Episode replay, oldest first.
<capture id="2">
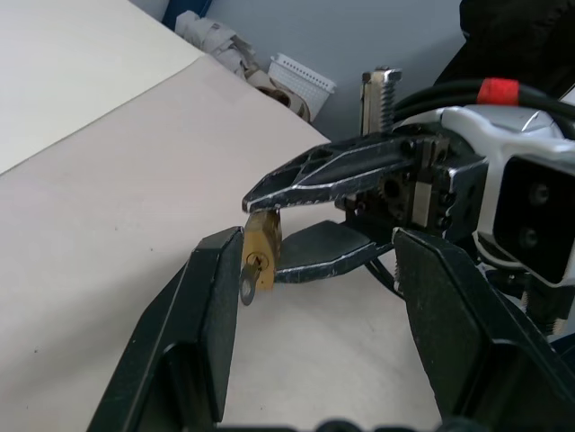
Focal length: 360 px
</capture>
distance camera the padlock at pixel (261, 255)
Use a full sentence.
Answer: The distance between the camera and the padlock at pixel (261, 255) comes out to 11.9 cm.
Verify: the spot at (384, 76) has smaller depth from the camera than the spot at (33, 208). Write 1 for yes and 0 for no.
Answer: 1
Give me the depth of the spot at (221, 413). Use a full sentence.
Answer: The spot at (221, 413) lies at roughly 7.0 cm from the camera.
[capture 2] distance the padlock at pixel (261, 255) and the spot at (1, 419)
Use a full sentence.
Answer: The distance from the padlock at pixel (261, 255) to the spot at (1, 419) is 13.5 cm.
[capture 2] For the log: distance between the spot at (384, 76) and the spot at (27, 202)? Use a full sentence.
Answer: Measured in 3D, the distance from the spot at (384, 76) to the spot at (27, 202) is 22.0 cm.
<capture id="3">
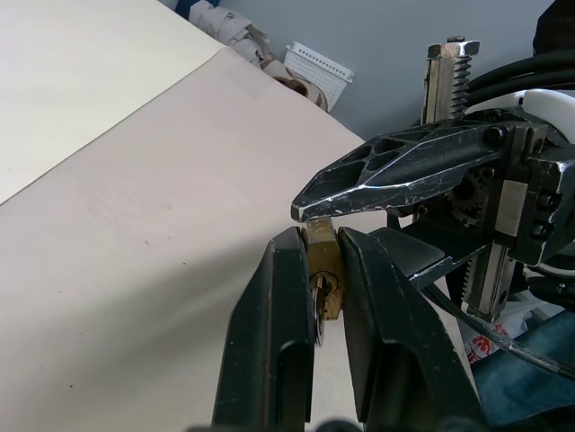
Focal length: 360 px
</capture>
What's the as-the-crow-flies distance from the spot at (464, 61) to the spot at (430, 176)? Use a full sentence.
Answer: The spot at (464, 61) and the spot at (430, 176) sit about 4.7 cm from each other.
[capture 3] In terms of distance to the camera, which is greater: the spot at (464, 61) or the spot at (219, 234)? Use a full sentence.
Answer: Comparing the spot at (464, 61) with the spot at (219, 234), the object at greater depth is the spot at (219, 234).
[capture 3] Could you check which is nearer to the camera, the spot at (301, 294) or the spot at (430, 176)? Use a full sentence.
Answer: Looking at the spot at (301, 294) and the spot at (430, 176), the camera sits closer to the spot at (301, 294).
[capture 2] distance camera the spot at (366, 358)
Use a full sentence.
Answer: The z-distance from the camera to the spot at (366, 358) is 30.1 cm.
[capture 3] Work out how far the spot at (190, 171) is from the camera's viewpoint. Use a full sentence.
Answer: From the lens, the spot at (190, 171) is about 30.0 cm away.
